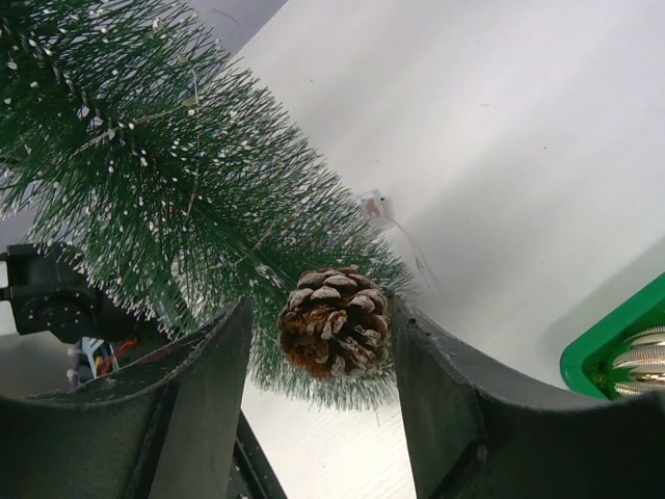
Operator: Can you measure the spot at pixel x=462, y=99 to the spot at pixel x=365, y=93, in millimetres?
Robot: 115
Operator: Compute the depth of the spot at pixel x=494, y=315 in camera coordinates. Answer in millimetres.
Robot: 332
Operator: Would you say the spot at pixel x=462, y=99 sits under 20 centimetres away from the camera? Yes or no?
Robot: no
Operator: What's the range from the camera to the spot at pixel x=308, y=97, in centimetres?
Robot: 50.7
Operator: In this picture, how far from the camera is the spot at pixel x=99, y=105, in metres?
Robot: 0.135
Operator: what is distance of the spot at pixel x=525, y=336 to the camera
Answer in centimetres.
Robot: 31.8
